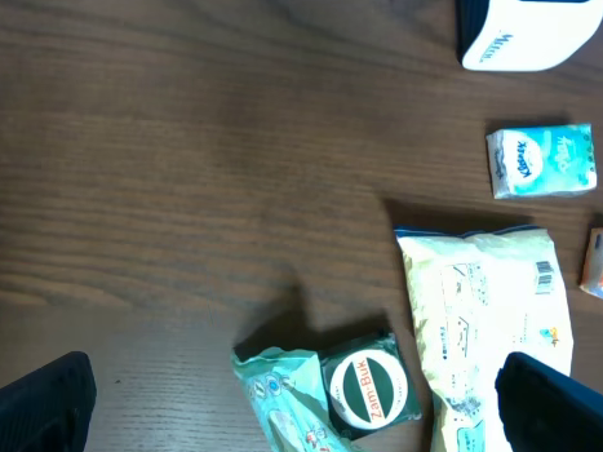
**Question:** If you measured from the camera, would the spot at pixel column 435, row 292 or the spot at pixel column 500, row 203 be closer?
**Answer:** The spot at pixel column 435, row 292.

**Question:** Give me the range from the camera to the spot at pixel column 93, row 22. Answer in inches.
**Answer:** About 12.5 inches.

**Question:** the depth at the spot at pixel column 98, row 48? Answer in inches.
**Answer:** About 12.5 inches.

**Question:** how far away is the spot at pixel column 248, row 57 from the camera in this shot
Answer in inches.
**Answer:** About 13.0 inches.

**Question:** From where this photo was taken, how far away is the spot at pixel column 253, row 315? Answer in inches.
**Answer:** About 12.3 inches.

